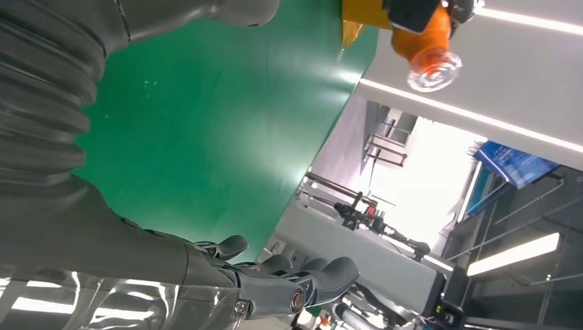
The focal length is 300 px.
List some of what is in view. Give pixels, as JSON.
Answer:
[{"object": "bottle", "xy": [425, 42]}]

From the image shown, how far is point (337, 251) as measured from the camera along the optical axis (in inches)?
58.71

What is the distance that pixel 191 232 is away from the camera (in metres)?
0.500
